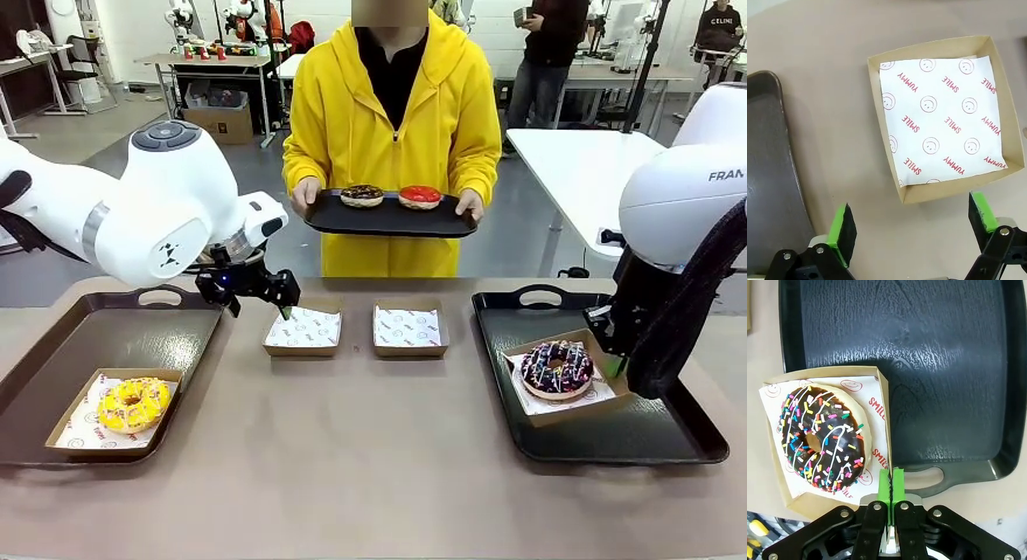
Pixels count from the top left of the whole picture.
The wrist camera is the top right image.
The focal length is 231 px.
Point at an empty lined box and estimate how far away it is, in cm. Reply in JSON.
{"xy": [944, 117], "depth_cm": 24.0}
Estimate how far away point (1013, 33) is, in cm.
25.0
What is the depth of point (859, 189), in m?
0.235
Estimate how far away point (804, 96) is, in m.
0.236
